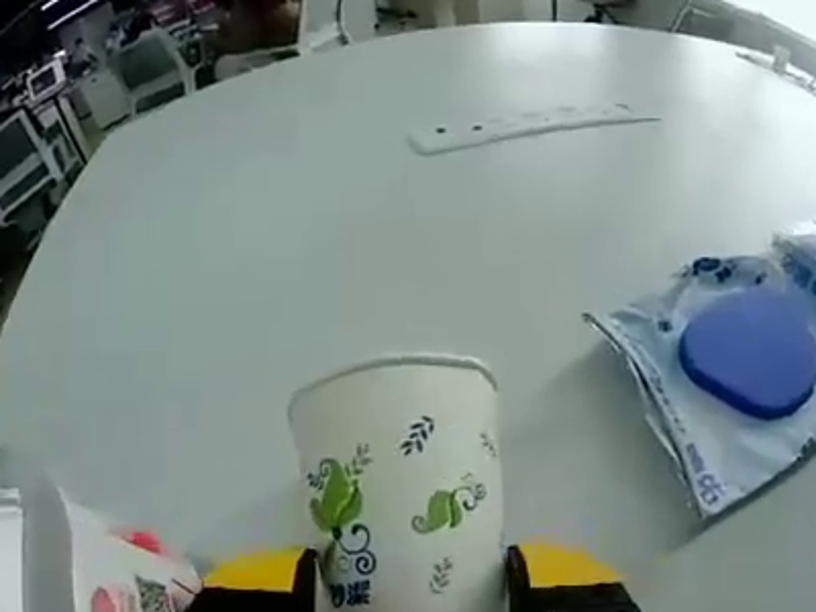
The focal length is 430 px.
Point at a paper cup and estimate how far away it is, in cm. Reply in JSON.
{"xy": [400, 498], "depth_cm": 10.0}
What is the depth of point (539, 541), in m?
0.15
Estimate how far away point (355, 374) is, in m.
0.11
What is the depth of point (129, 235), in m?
0.32
